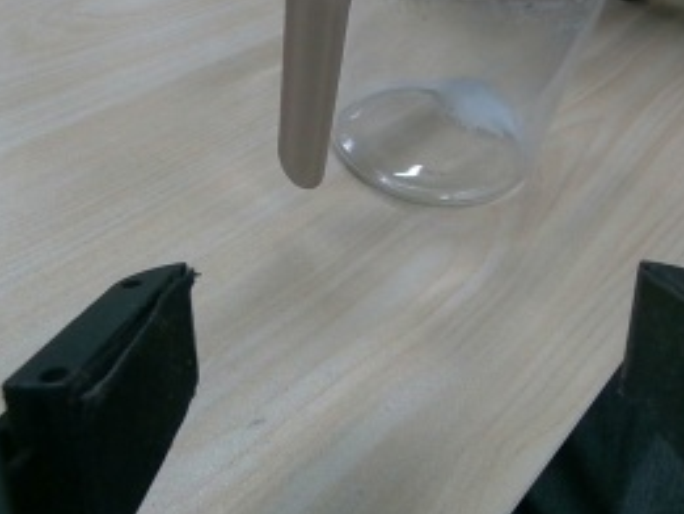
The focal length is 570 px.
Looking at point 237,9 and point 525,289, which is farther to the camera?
point 237,9

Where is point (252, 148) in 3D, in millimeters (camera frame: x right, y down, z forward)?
(-32, -39, 206)

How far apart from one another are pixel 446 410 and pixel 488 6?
103mm

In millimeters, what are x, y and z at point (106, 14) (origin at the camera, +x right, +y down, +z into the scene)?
(-104, -107, 252)

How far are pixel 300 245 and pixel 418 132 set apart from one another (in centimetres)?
5.0

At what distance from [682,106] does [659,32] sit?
7.0 cm

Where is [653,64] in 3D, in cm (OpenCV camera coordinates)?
(15.2, -9.4, 26.8)

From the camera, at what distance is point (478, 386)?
0.152 meters

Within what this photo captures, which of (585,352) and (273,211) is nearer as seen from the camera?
(585,352)

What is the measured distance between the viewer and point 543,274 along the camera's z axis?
7.08 inches

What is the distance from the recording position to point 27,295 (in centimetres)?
15.8

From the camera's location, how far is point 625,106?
24.4 cm

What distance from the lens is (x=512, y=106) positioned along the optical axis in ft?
0.543

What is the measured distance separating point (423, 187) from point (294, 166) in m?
0.049

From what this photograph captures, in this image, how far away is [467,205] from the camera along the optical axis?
0.634 ft

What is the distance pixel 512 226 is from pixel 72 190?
14.5 centimetres

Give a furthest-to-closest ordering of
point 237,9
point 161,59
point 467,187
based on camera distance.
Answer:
point 237,9
point 161,59
point 467,187

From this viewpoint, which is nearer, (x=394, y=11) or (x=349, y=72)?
(x=394, y=11)

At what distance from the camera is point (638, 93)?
252mm

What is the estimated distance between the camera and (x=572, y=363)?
0.160 metres

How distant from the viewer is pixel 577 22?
0.149 metres

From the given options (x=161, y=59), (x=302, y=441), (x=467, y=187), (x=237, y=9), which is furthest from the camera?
(x=237, y=9)

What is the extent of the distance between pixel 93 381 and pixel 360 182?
14.3 centimetres
